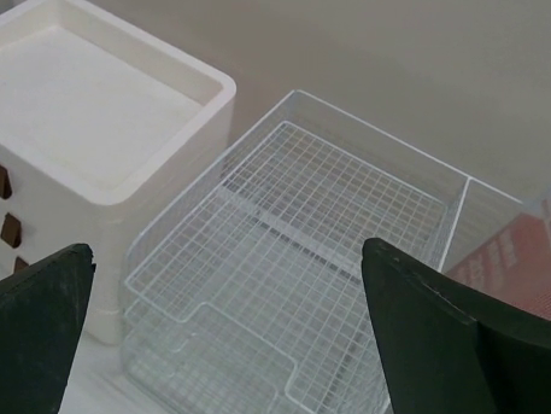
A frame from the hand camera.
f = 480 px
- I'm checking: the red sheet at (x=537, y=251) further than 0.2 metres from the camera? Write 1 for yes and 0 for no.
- 1
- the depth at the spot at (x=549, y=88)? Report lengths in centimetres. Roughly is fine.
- Approx. 47 centimetres.
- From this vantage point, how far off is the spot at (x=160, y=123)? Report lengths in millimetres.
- Approx. 463 millimetres.
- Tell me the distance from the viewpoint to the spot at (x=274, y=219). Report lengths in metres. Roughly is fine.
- Approx. 0.72 metres.
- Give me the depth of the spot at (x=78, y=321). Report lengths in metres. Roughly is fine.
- Approx. 0.13 metres.
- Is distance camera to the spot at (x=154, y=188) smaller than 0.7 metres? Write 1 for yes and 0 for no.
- 1
